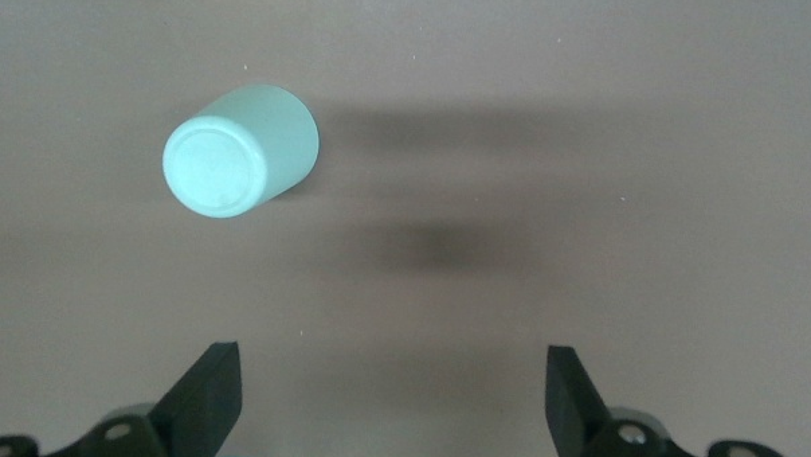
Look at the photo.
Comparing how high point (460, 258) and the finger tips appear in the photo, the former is higher.
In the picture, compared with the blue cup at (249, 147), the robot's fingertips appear lower.
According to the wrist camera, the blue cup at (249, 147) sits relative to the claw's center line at 5.8 cm up.
